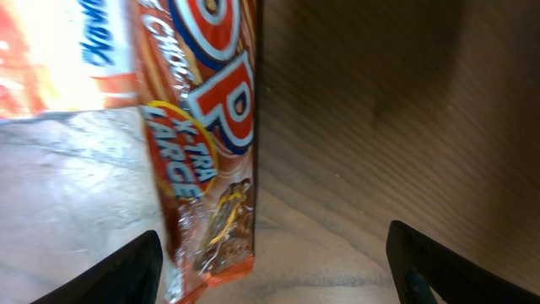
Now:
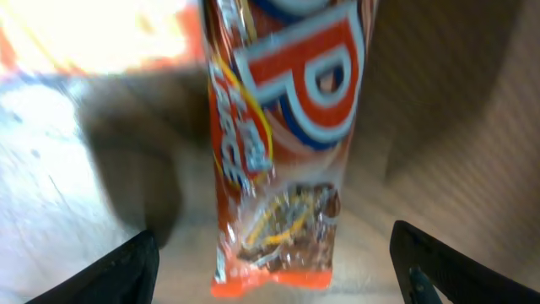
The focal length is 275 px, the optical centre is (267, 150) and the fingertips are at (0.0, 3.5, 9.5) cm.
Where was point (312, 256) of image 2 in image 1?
[241, 245]
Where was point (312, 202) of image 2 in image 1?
[240, 195]
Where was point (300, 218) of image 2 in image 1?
[233, 212]
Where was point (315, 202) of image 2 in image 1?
[242, 195]
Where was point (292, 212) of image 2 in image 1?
[229, 208]
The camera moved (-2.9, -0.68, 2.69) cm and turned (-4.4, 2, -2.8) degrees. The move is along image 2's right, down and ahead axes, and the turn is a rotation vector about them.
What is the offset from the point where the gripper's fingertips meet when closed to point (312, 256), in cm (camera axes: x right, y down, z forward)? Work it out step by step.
Same point in image 1: (241, 245)
Lens distortion: small
With the camera's turn undone = (241, 245) rotated by (4.4, -2, 2.8) degrees = (228, 221)
Disparity in x = 228 - 312 = -84 px
Pixels from centre = 228 - 267 = -39 px
Depth = (focal length × move right - pixels from centre × move ahead) / disparity = (275 × (-2.9) - (-39) × 2.69) / (-84) = (-797.5 - (-104.91)) / (-84) = -692.59 / (-84) = 8.2 cm
Right of the camera = (x - centre x) × depth / focal length = (312 - 267) × 8.2 / 275 = 1.3 cm
Down from the camera = (y - centre y) × depth / focal length = (256 - 150) × 8.2 / 275 = 3.2 cm
From the fingertips = (right, down, depth) - fingertips = (1.3, 3.2, 8.2) - (0.0, 3.5, 9.5) = (1.3, -0.3, -1.3) cm
Would closing now pinch that exact spot? yes
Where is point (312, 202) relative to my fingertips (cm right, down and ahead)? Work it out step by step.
Same point in image 1: (240, 195)
Lens distortion: small
With the camera's turn undone = (240, 195) rotated by (4.4, -2, 2.8) degrees = (229, 172)
Disparity in x = 229 - 312 = -83 px
Pixels from centre = 229 - 267 = -38 px
Depth = (focal length × move right - pixels from centre × move ahead) / disparity = (275 × (-2.9) - (-38) × 2.69) / (-83) = (-797.5 - (-102.22)) / (-83) = -695.28 / (-83) = 8.4 cm
Right of the camera = (x - centre x) × depth / focal length = (312 - 267) × 8.4 / 275 = 1.4 cm
Down from the camera = (y - centre y) × depth / focal length = (202 - 150) × 8.4 / 275 = 1.6 cm
From the fingertips = (right, down, depth) - fingertips = (1.4, 1.6, 8.4) - (0.0, 3.5, 9.5) = (1.4, -1.9, -1.1) cm
Would closing now pinch that exact spot? no
